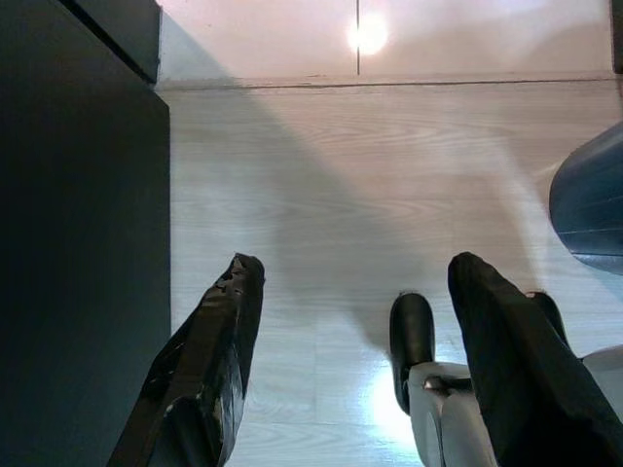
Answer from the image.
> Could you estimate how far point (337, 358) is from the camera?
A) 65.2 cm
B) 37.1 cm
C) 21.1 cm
A
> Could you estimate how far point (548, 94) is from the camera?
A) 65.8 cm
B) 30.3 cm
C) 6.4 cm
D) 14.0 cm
A
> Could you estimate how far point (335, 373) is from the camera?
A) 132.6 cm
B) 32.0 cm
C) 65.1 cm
C
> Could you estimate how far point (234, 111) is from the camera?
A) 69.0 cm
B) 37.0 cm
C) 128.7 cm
A
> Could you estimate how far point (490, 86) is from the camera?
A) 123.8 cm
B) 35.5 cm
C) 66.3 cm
C
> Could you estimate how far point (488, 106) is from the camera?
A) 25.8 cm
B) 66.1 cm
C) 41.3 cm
B
